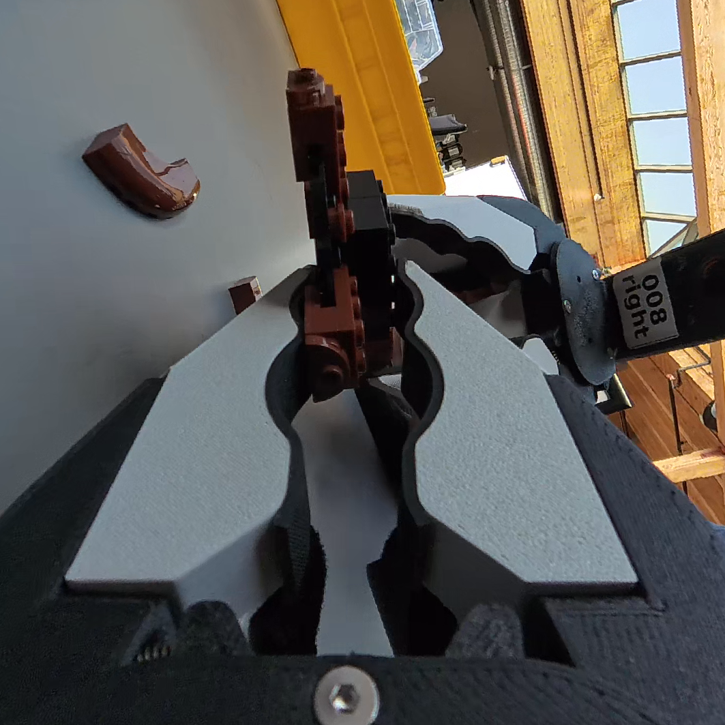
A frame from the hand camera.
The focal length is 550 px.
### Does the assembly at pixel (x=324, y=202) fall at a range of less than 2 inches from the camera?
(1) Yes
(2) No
2

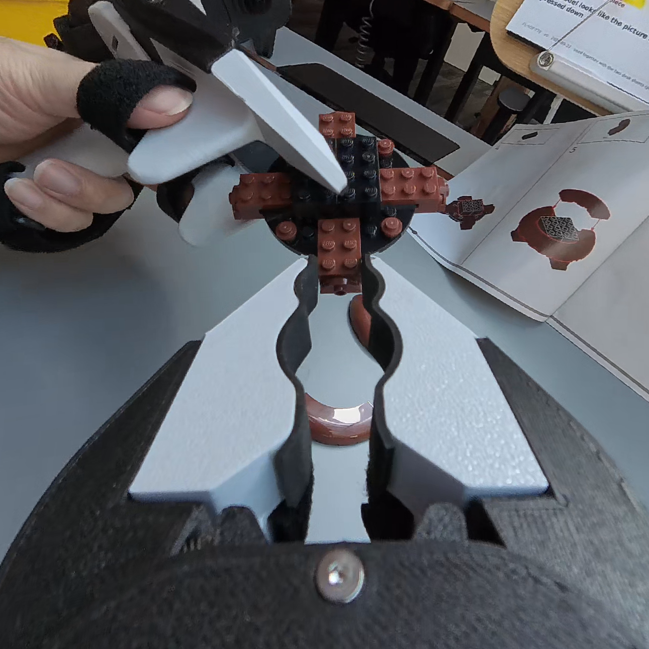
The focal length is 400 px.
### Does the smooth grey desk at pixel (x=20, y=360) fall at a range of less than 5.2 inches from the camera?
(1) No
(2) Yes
1

